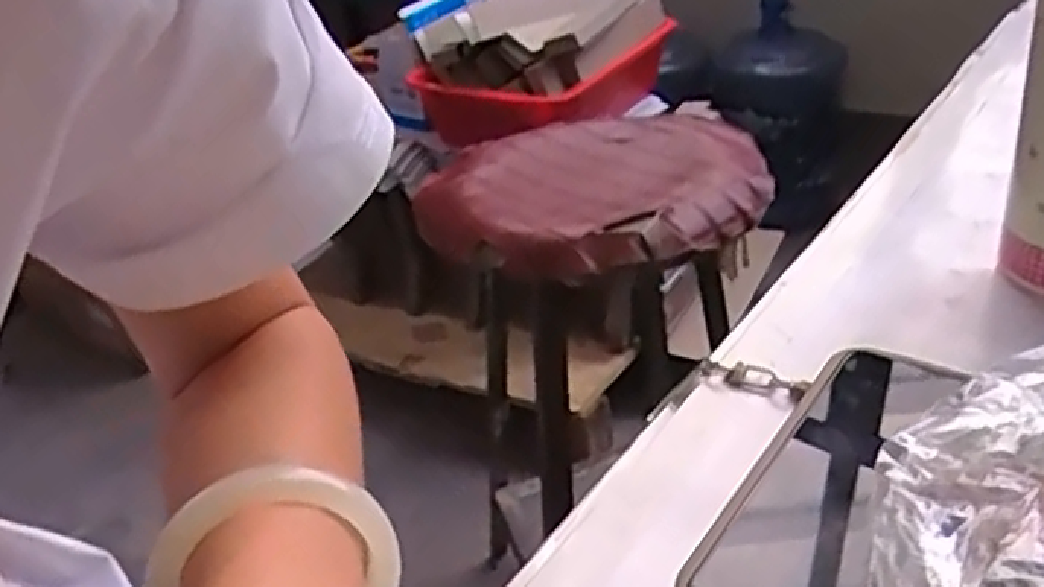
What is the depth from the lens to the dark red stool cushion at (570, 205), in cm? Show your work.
Edges: (419, 230), (765, 161)
True span across the line of sight ≈ 36.3 cm
Span in the image = sqrt((765 - 419)^2 + (230 - 161)^2) = 353 px
Focal length ≈ 1010 px
Depth = focal length * true span / span in the image = 1010 * 36.3 / 353 = 103.9 cm
